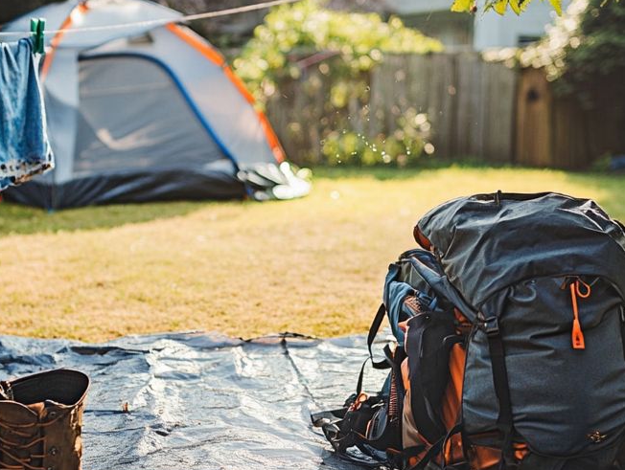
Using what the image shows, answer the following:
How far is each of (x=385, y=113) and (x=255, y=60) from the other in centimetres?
176

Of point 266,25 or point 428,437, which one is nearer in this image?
point 428,437

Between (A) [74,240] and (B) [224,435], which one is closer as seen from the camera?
(B) [224,435]

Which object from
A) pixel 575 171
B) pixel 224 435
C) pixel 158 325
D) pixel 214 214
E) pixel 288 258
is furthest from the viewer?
pixel 575 171

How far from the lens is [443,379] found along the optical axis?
2510mm

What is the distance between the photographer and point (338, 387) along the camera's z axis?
3423 mm

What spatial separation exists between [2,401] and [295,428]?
4.05 ft

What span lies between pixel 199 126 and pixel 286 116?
2729mm

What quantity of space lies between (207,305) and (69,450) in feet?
8.28

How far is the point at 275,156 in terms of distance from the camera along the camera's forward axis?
9066 millimetres

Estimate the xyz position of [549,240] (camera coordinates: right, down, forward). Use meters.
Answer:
(0.62, 0.02, 2.46)

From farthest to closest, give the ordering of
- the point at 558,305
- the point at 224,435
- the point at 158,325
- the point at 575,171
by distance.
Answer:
the point at 575,171 → the point at 158,325 → the point at 224,435 → the point at 558,305

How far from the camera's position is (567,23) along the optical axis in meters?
11.6

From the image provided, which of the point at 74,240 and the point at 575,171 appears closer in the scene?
the point at 74,240

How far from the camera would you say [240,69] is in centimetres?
1148

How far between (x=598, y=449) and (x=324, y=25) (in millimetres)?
9930

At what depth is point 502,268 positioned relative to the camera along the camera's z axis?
2.41m

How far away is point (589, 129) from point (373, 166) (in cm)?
286

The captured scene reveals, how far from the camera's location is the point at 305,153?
36.8ft

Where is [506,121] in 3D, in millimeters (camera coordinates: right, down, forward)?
(2505, -1468, 12159)

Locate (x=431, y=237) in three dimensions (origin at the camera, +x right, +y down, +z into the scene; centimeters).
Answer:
(35, 1, 271)

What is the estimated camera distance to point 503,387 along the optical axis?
7.70ft

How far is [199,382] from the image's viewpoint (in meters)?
3.44
